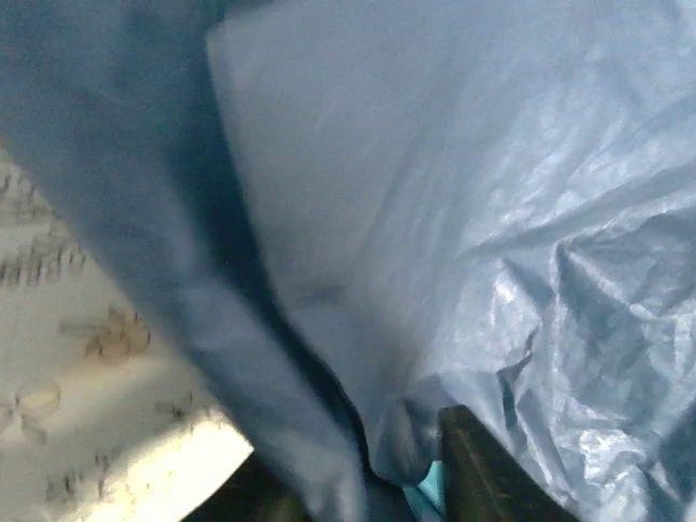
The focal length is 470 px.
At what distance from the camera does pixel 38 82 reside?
0.202 feet

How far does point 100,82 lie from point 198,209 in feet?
0.075

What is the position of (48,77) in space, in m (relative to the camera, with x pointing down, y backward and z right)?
(-0.024, -0.062, -0.038)

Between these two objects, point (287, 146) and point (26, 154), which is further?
point (287, 146)

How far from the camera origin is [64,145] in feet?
0.213

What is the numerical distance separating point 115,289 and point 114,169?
0.020m

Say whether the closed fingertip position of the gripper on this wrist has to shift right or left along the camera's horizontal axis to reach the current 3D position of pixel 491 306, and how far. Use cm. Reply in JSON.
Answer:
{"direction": "right", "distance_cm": 3.2}

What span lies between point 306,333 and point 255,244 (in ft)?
0.067

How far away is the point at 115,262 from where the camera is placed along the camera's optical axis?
0.074 m

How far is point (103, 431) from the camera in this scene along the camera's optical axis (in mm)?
83

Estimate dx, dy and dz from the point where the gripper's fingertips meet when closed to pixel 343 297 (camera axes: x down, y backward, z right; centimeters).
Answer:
(-2.6, -0.9, -0.8)

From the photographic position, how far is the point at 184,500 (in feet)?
0.320

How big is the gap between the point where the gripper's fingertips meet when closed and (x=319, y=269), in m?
0.035

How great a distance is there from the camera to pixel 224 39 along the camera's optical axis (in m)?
0.078

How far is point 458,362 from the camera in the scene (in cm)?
12.1

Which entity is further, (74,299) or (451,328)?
(451,328)

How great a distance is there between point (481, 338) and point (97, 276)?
0.092 metres

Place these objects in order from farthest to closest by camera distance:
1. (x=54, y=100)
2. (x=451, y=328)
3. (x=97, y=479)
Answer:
(x=451, y=328) > (x=97, y=479) > (x=54, y=100)

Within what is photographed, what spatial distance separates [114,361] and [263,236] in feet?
0.110

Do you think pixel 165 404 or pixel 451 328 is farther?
pixel 451 328

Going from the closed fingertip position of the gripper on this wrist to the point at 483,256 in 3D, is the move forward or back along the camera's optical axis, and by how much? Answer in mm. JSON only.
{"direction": "forward", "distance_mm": 32}

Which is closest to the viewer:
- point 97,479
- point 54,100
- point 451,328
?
point 54,100

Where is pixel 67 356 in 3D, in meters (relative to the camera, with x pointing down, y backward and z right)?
(0.015, -0.076, -0.044)

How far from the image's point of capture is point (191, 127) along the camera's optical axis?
7.7 cm

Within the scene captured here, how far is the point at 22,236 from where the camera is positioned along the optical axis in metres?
0.069

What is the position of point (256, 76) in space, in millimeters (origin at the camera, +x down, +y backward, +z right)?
(-32, -82, -16)
